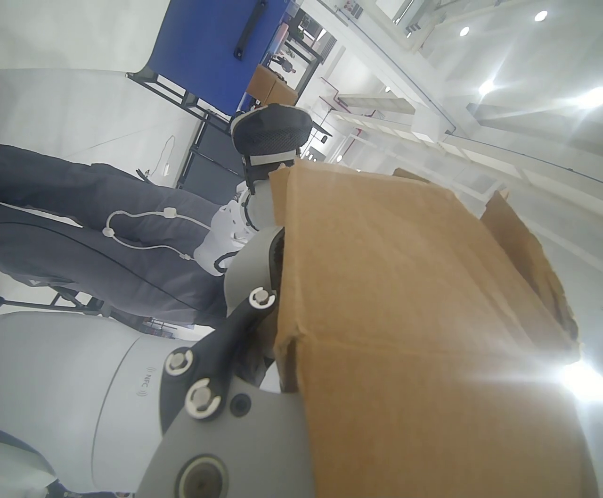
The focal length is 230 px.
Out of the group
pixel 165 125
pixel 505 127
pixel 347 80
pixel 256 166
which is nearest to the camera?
pixel 256 166

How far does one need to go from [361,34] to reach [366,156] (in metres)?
3.58

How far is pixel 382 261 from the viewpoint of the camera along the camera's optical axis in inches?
2.88

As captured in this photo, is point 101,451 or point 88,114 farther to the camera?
point 88,114

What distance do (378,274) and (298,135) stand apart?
132 mm

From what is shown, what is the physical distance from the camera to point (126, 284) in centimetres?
64.6

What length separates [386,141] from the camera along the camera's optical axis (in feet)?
23.73

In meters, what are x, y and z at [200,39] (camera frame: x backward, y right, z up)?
(-0.522, -0.227, 0.513)

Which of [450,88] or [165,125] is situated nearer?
[165,125]

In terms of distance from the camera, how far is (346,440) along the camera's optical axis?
0.150 ft

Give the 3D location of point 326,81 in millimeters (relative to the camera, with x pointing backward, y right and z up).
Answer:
(-6740, 1020, 5111)

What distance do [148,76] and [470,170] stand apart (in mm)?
6483

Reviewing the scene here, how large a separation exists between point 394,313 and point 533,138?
6.27 meters

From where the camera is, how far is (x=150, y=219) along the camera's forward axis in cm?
70.1

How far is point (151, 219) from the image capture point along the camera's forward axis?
0.70 m

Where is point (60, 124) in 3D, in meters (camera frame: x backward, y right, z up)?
(-1.133, -1.282, 0.684)

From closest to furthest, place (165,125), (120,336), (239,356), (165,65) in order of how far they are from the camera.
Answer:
1. (239,356)
2. (120,336)
3. (165,65)
4. (165,125)

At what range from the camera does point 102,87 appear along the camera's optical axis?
131.0 cm

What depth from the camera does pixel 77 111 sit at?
120.8cm

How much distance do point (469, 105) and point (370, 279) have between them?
288.40 inches

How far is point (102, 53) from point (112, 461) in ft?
1.82

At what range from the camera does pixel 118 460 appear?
0.796ft

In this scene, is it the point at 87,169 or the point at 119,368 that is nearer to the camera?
the point at 119,368
